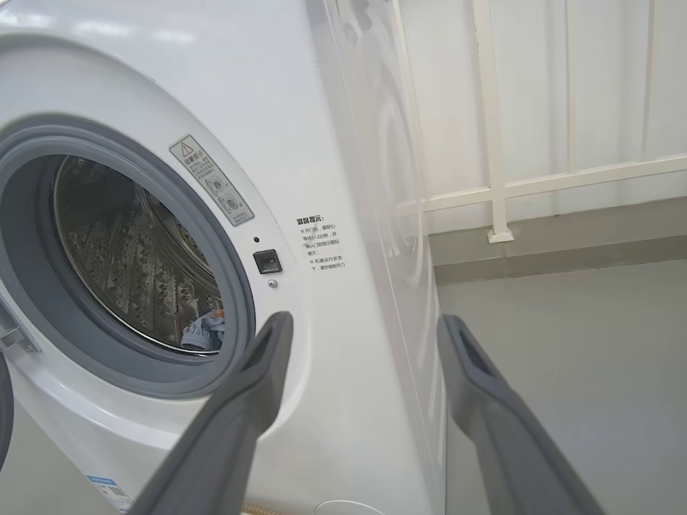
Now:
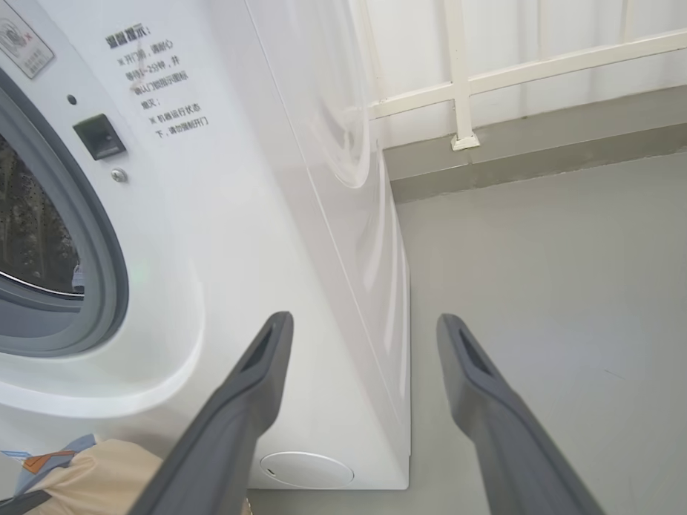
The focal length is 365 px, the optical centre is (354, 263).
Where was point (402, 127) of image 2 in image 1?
[445, 219]
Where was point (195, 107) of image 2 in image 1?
[339, 257]
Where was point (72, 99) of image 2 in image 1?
[256, 239]
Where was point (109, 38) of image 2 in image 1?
[298, 219]
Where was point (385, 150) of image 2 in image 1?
[429, 237]
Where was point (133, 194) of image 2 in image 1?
[278, 295]
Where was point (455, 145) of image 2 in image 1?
[491, 238]
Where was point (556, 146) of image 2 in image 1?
[585, 246]
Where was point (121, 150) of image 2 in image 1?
[279, 270]
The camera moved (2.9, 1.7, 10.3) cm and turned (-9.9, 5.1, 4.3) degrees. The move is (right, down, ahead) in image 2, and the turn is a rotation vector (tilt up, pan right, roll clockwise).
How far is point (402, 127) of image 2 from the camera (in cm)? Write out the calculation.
In image 1: (445, 219)
Lens distortion: small
Corrected for the turn = (445, 219) rotated by (9.9, -5.1, -4.3) degrees = (408, 149)
Shift in y = 149 − 127 = 22 px
Pixels from centre = 149 − 263 = -114 px
Depth = (focal length × move down − pixels from centre × move ahead) / shift = (365 × 1.7 − (-114) × 10.3) / 22 = (620.5 − (-1174.2)) / 22 = 1794.7 / 22 = 81.6 cm
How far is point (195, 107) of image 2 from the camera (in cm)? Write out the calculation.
In image 1: (339, 257)
Lens distortion: small
Corrected for the turn = (339, 257) rotated by (9.9, -5.1, -4.3) degrees = (303, 195)
Shift in x = 303 − 195 = 108 px
Pixels from centre = 303 − 354 = -51 px
Depth = (focal length × move right − pixels from centre × move ahead) / shift = (365 × 2.9 − (-51) × 10.3) / 108 = (1058.5 − (-525.3)) / 108 = 1583.8 / 108 = 14.7 cm
